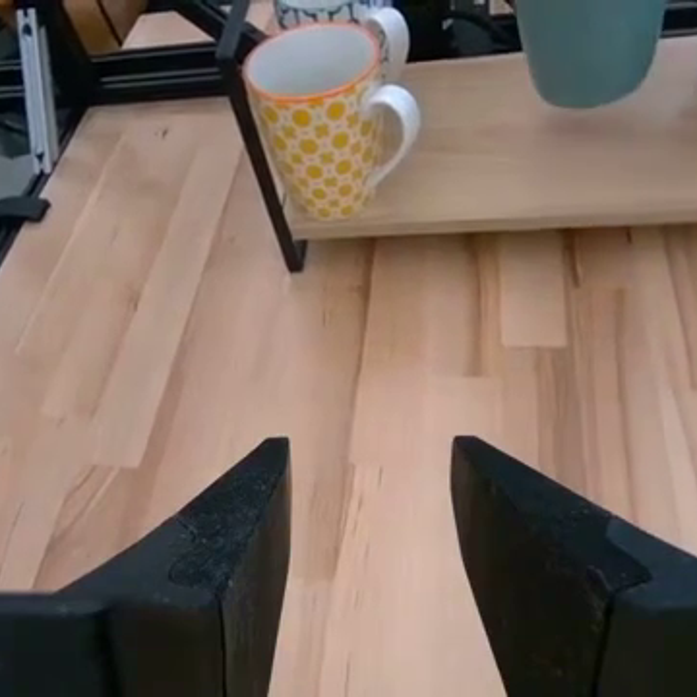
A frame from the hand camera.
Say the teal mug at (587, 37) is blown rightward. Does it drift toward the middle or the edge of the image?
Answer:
the edge
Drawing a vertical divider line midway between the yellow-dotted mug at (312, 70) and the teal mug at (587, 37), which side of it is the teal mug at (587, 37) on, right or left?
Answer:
right
